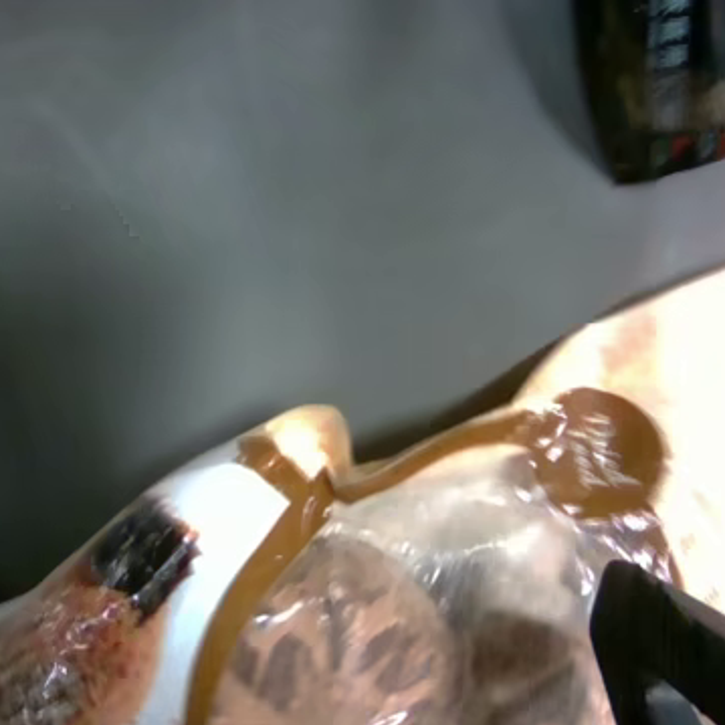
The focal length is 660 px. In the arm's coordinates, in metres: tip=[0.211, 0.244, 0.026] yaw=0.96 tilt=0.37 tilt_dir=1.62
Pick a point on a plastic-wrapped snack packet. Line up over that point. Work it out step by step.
Plastic-wrapped snack packet: at (471, 586)
Going straight down, the gripper lands at: (263, 597)
Gap right in the picture ≈ 0.031 m
Gap up in the picture ≈ 0.000 m
Picture right, in the arm's axes = (cos(yaw), sin(yaw)) = (cos(0.96), sin(0.96)) = (0.574, 0.819)
Picture up, in the arm's axes = (-sin(yaw), cos(yaw)) = (-0.819, 0.574)
Move = gap right × picture right + gap up × picture up = 0.031 × (0.574, 0.819) + 0.000 × (-0.819, 0.574) = (0.018, 0.025) m
Target = tip + move = (0.211, 0.244) + (0.018, 0.025) = (0.229, 0.269) m
Length of the move = √(0.018² + 0.025²) = 0.031 m
Lined up already (within 0.02 m)? 0.031 ≥ 0.02, so no
